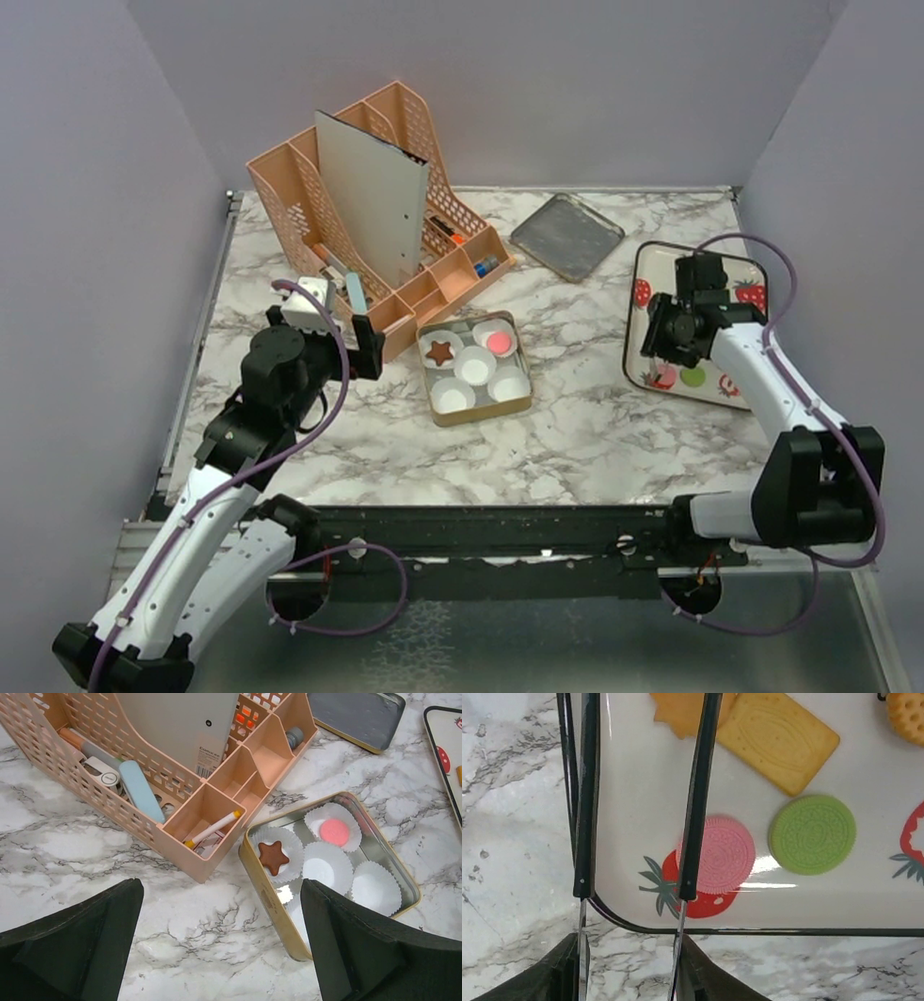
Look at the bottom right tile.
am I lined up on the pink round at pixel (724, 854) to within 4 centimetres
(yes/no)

No

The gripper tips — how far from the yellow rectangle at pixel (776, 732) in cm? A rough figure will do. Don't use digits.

Thirteen centimetres

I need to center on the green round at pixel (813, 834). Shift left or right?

Right

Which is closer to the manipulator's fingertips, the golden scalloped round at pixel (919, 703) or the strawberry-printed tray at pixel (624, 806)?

The strawberry-printed tray

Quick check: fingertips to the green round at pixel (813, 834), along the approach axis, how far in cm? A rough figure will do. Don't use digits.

Seven centimetres

